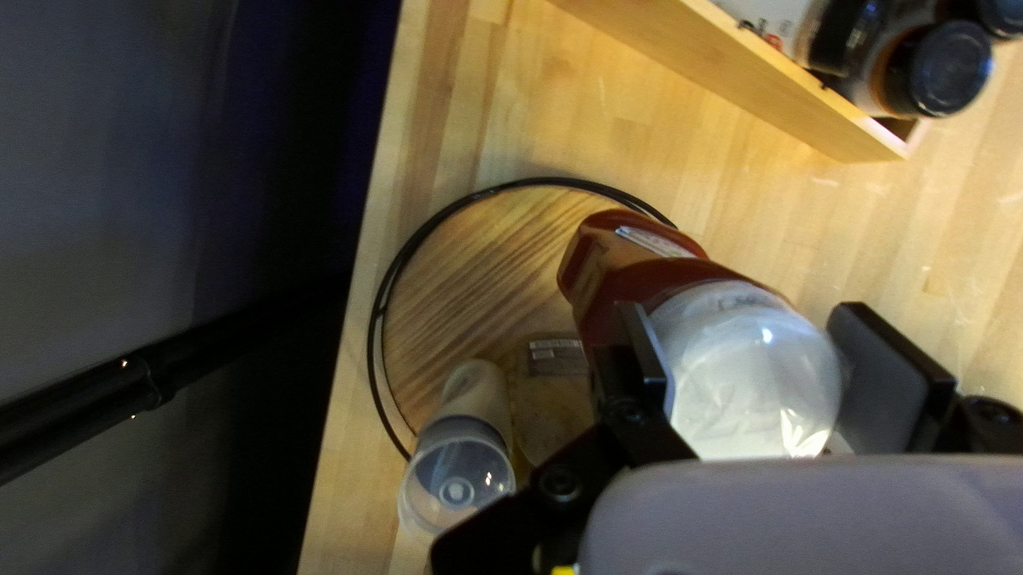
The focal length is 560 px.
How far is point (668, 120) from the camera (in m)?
0.390
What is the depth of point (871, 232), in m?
0.404
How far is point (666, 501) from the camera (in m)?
0.075
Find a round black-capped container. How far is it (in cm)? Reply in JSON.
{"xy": [939, 66], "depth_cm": 26.7}
